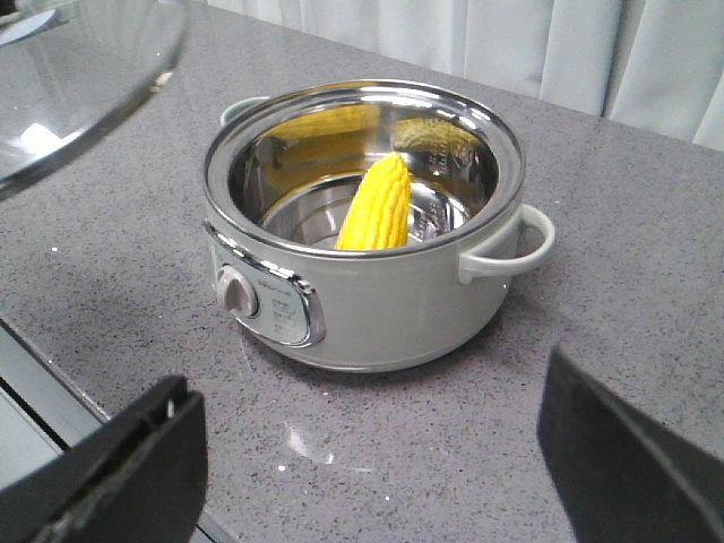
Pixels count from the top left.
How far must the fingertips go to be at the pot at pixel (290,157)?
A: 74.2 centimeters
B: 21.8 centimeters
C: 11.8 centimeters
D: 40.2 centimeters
D
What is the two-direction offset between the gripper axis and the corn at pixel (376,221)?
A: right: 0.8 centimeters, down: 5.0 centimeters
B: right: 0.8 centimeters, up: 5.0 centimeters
A
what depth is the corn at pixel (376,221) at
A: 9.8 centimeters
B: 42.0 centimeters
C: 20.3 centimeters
B
